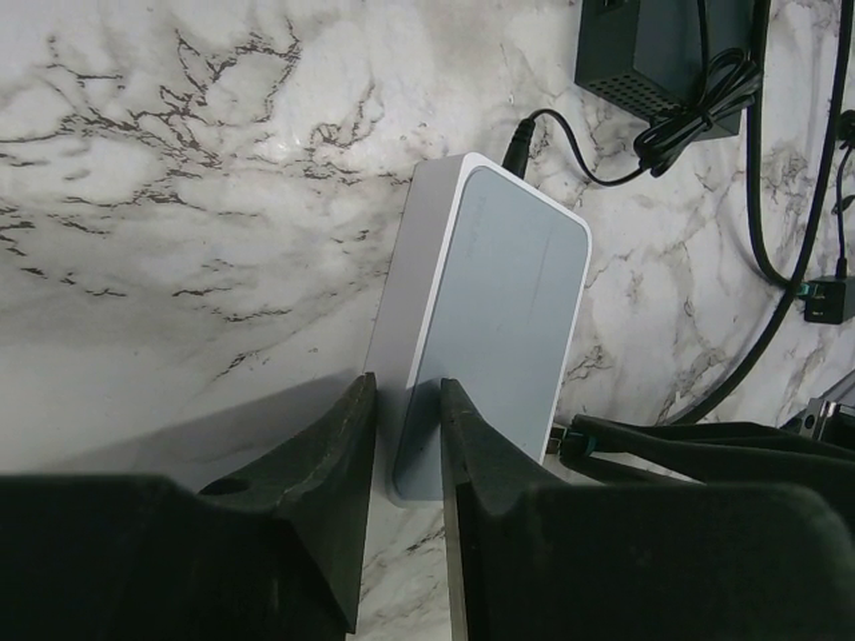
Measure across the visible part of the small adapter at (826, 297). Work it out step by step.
Actual size ≈ 3.8 cm
Edges: (826, 277), (826, 323)
Apparent size = 323 − 277 = 46 px
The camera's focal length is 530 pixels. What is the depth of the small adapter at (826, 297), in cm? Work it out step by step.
Distance from the camera = focal length × actual size ÷ apparent size = 530 × 3.8 ÷ 46 = 43.8 cm
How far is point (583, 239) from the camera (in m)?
0.18
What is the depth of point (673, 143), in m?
0.21
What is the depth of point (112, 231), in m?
0.11
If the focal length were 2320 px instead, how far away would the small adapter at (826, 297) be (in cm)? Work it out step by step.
Distance from the camera = focal length × actual size ÷ apparent size = 2320 × 3.8 ÷ 46 = 191.7 cm
